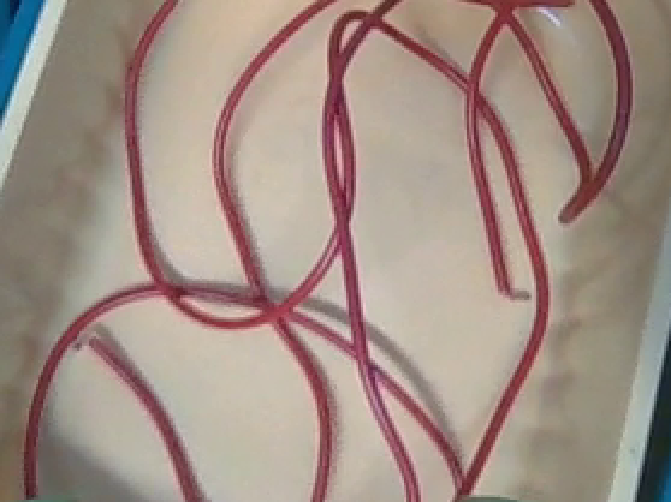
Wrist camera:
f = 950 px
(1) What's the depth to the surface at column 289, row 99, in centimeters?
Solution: approx. 29.1 cm
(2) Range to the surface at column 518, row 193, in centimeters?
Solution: approx. 28.6 cm
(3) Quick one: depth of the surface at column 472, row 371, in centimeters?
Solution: approx. 28.0 cm
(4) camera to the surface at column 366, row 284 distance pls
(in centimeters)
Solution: approx. 28.3 cm
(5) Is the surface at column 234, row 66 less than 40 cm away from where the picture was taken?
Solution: yes
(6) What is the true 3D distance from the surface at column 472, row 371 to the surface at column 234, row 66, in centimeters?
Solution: approx. 11.7 cm
